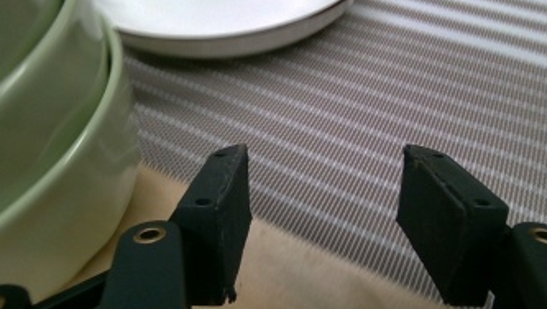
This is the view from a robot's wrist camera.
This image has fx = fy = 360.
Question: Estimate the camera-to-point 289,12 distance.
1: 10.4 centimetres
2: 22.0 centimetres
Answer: 2

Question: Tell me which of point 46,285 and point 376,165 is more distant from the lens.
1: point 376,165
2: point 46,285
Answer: 1

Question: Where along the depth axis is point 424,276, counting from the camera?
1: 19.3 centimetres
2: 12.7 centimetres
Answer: 2

